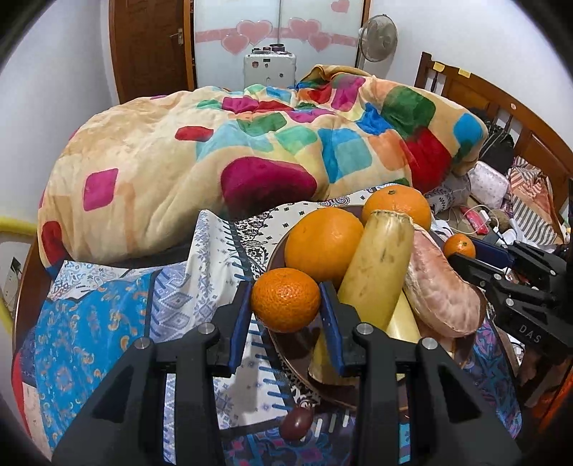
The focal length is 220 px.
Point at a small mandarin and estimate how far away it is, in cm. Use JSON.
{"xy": [285, 300], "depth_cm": 10.0}
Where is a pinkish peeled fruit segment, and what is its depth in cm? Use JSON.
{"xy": [442, 297], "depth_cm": 11.7}
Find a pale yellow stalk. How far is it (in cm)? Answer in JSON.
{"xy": [376, 276], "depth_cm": 10.8}
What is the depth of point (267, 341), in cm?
14.9
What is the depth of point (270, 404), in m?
0.115
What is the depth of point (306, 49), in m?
1.394
